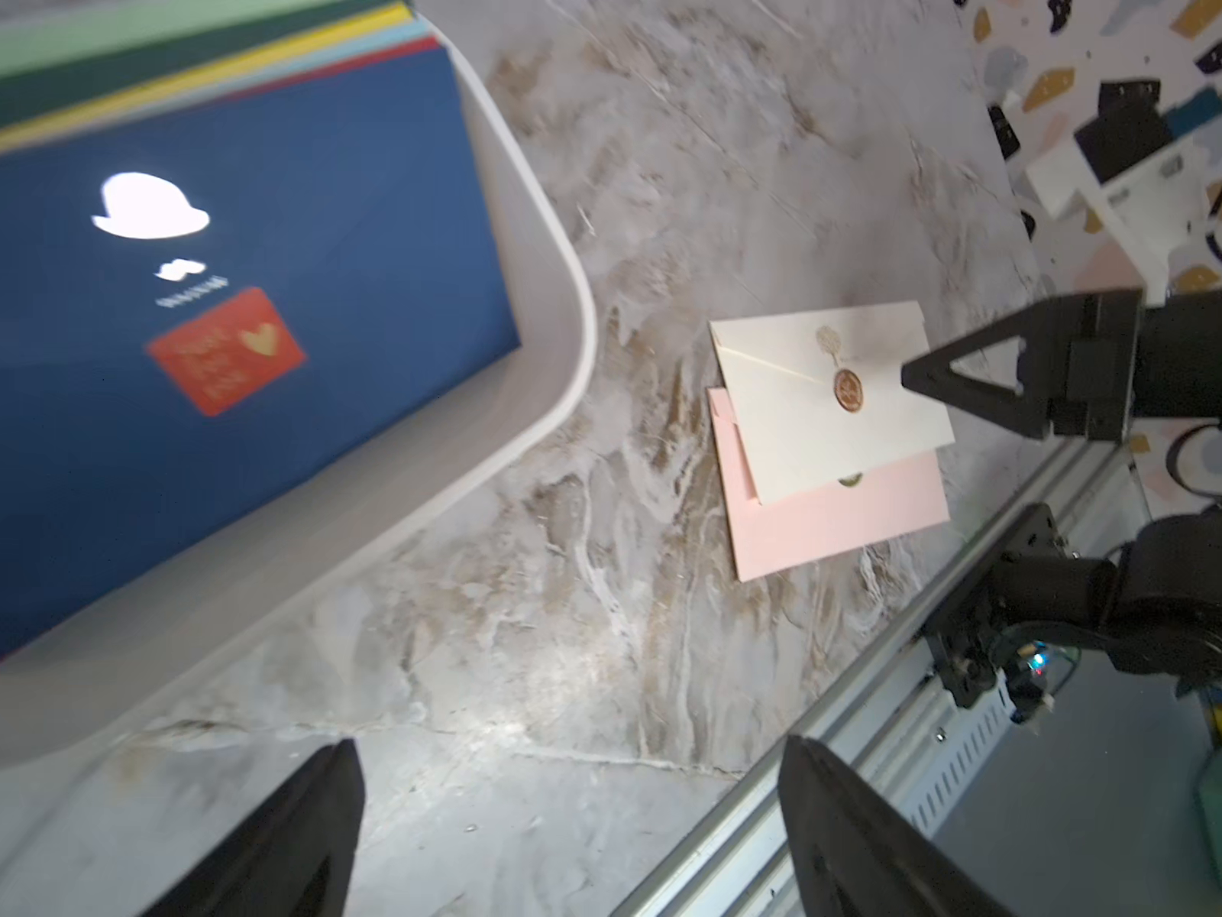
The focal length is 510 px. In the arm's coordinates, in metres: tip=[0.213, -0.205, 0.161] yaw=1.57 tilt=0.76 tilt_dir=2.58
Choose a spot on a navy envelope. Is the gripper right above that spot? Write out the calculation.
Navy envelope: pixel (87, 445)
Where the gripper would land: (419, 647)
Offset right in the picture ≈ -0.106 m
Offset up in the picture ≈ 0.067 m
Picture right, in the arm's axes = (cos(yaw), sin(yaw)) = (cos(1.57), sin(1.57)) = (0.001, 1.000)
Picture up, in the arm's axes = (-sin(yaw), cos(yaw)) = (-1.000, 0.001)
Move = offset right · picture right + offset up · picture up = -0.106 · (0.001, 1.000) + 0.067 · (-1.000, 0.001) = (-0.067, -0.106) m
Goal = tip + move = (0.213, -0.205) + (-0.067, -0.106) = (0.146, -0.311) m
Distance to move = √((-0.067)² + (-0.106)²) = 0.125 m
Lined up (within 0.02 m)? 0.125 ≥ 0.02, so no
